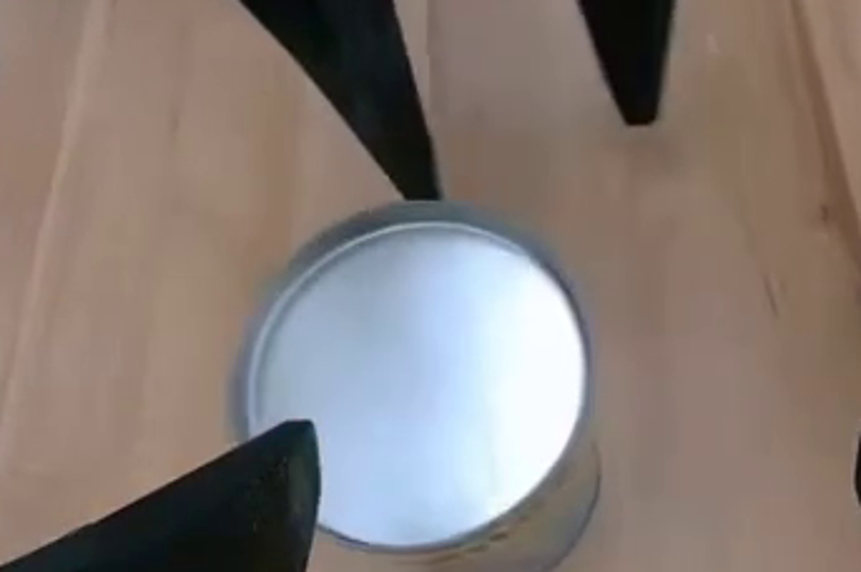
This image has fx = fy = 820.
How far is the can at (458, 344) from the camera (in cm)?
15.1
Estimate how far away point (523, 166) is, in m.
0.28
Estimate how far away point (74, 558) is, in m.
0.07
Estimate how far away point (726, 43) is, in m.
0.29
